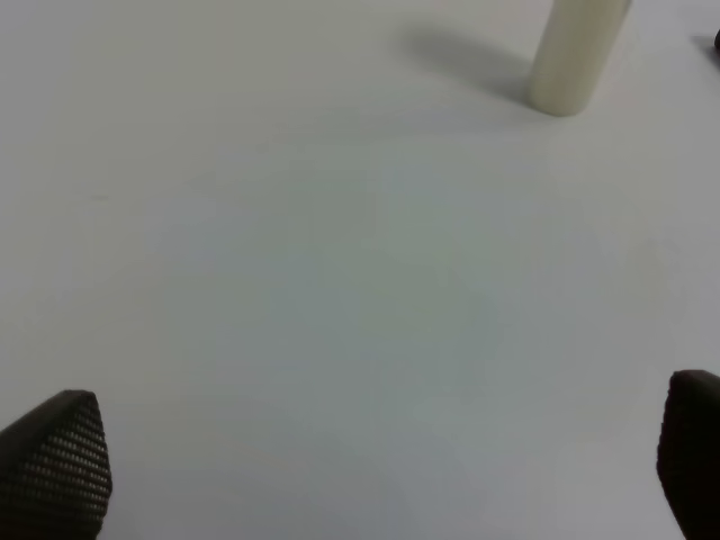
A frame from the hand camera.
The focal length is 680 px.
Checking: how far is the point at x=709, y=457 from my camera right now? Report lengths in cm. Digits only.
10.7
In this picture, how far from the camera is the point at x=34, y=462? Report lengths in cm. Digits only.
9.4
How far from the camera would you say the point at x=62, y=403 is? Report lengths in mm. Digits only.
108
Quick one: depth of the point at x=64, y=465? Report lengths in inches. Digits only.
4.1
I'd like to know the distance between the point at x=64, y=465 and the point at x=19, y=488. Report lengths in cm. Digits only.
1.2
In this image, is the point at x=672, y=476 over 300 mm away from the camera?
no
